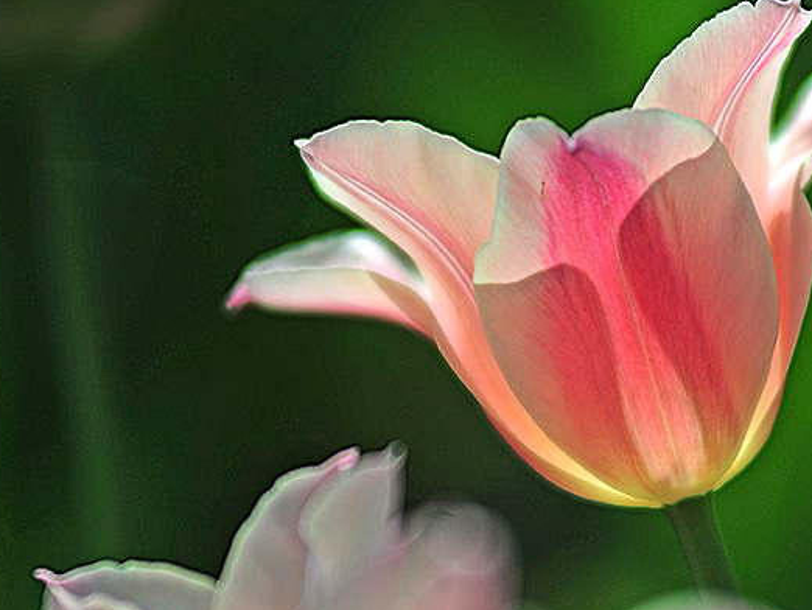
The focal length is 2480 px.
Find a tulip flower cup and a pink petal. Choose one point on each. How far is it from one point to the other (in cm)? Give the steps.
Tulip flower cup: pixel (601, 260), depth ≈ 29.5 cm
Pink petal: pixel (632, 299), depth ≈ 29.6 cm
Difference across the image ≈ 0.6 cm
Depth difference = 29.6 − 29.5 = 0.1 cm
Straight-line distance = √(difference across the image² + depth difference²) = √(0.6² + 0.1²) = 0.6 cm
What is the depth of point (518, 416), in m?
0.306
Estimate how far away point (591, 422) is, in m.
0.302
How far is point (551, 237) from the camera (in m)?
0.291
